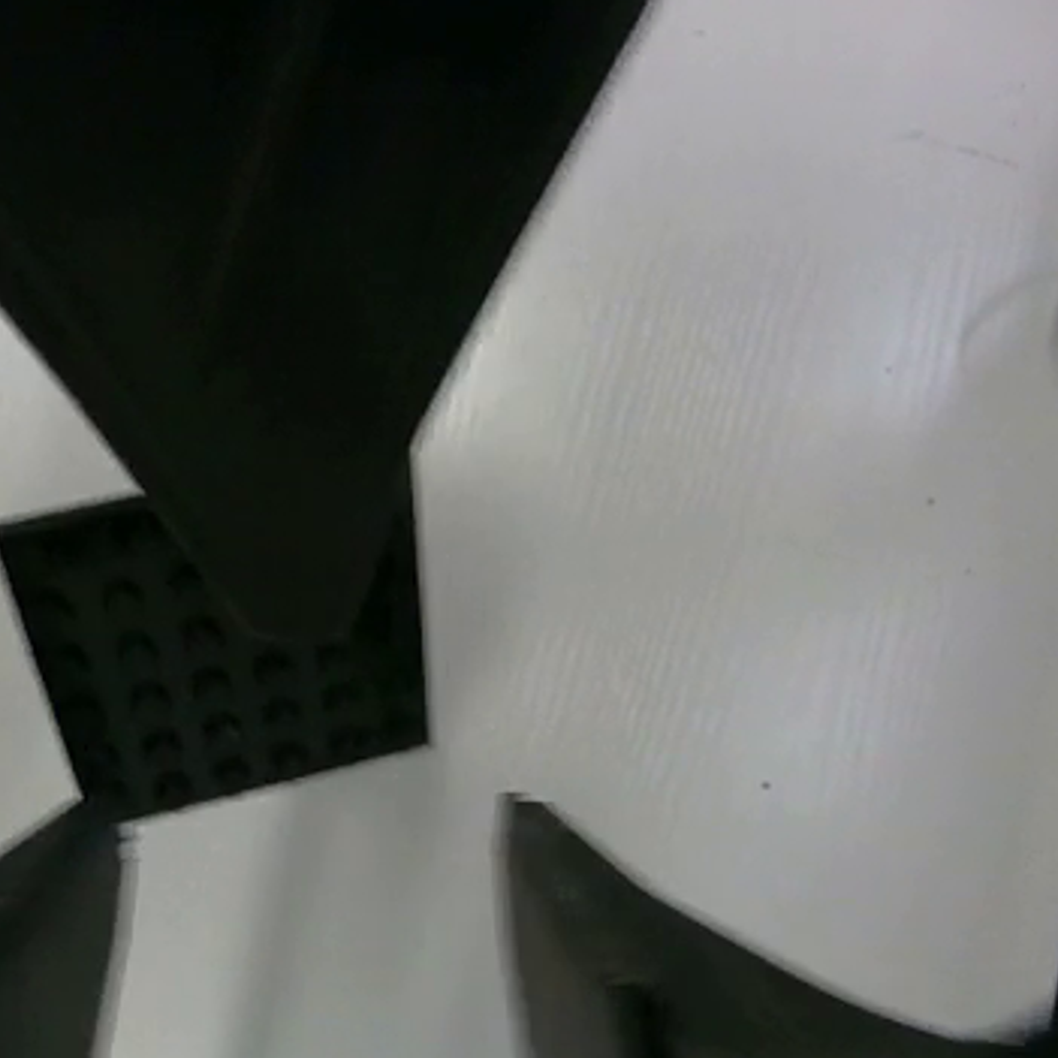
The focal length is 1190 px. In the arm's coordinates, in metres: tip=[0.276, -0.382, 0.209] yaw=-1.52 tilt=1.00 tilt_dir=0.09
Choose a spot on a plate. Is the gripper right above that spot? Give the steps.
Plate: at (200, 682)
Going straight down, the gripper lands at: (376, 833)
Offset right in the picture ≈ -0.011 m
Offset up in the picture ≈ 0.018 m
Picture right, in the arm's axes = (cos(yaw), sin(yaw)) = (cos(-1.52), sin(-1.52)) = (0.051, -0.999)
Picture up, in the arm's axes = (-sin(yaw), cos(yaw)) = (0.999, 0.051)
Move = offset right × picture right + offset up × picture up = -0.011 × (0.051, -0.999) + 0.018 × (0.999, 0.051) = (0.017, 0.012) m
Goal = tip + move = (0.276, -0.382) + (0.017, 0.012) = (0.293, -0.370) m
Length of the move = √(0.017² + 0.012²) = 0.021 m
Lined up (within 0.02 m)? 0.021 ≥ 0.02, so no
